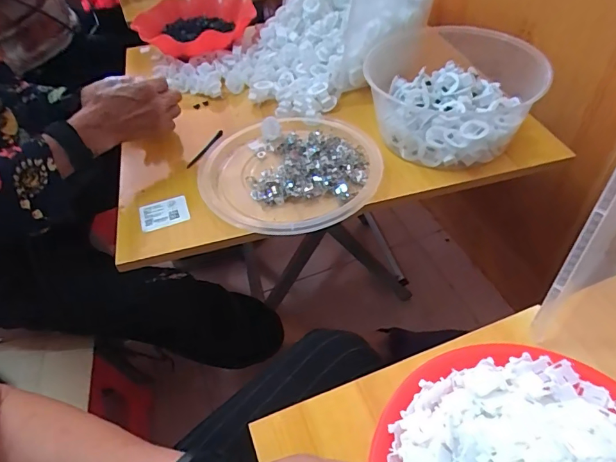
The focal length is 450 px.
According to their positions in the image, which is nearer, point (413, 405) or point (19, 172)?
point (413, 405)

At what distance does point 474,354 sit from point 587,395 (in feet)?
0.293

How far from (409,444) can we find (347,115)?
0.528m

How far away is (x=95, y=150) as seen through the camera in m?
0.536

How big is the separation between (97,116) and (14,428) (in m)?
0.353

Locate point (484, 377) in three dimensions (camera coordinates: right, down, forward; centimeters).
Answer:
(14.4, 12.0, 36.4)

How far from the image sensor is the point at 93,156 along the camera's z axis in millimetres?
543

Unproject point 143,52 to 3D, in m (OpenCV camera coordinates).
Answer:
(-0.329, -0.356, 0.890)

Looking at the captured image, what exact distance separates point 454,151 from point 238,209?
28.6 centimetres

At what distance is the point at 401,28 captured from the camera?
68.2 cm

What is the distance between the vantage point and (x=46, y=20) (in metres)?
0.935

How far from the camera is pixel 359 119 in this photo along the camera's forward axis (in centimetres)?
73.3

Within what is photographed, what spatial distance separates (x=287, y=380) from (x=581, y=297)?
0.999 ft

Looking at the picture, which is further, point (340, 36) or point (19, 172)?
point (340, 36)

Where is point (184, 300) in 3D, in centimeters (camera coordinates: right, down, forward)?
(-19.7, 11.2, 71.4)

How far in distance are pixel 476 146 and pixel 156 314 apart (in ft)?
1.758

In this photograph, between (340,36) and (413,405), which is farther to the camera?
(340,36)

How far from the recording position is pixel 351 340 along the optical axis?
0.462 metres

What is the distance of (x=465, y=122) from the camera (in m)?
0.588

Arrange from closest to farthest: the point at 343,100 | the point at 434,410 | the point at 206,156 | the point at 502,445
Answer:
the point at 502,445 → the point at 434,410 → the point at 206,156 → the point at 343,100

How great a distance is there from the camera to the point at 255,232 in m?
0.526

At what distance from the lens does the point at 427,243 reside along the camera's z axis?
48.33 inches

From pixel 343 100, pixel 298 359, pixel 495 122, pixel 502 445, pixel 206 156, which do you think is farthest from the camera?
pixel 343 100
